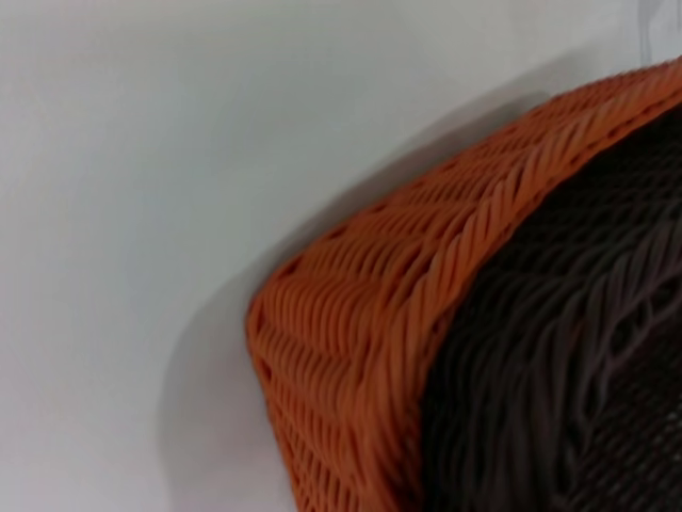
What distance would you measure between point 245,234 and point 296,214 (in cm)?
2.4

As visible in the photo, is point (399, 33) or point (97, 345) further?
point (399, 33)

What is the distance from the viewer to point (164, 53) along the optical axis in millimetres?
184

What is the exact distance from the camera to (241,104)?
0.21 metres

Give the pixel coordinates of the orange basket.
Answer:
(362, 353)

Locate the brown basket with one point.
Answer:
(575, 353)

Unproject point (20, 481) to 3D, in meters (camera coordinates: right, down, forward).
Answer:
(-0.091, 0.062, 0.181)

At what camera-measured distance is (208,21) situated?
0.631 feet

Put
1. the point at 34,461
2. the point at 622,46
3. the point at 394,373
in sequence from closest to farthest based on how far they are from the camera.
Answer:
the point at 394,373 → the point at 34,461 → the point at 622,46

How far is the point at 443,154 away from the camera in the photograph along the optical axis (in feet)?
0.98

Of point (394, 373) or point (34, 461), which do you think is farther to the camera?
point (34, 461)

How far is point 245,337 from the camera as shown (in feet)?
0.76

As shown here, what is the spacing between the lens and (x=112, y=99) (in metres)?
0.18

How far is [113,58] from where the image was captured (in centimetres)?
17.4

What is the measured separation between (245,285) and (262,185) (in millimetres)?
36

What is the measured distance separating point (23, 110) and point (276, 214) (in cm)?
9.1

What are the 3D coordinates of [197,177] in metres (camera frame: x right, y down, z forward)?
(-0.047, -0.025, 0.202)

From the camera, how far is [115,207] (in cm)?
18.4

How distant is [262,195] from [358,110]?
55 mm
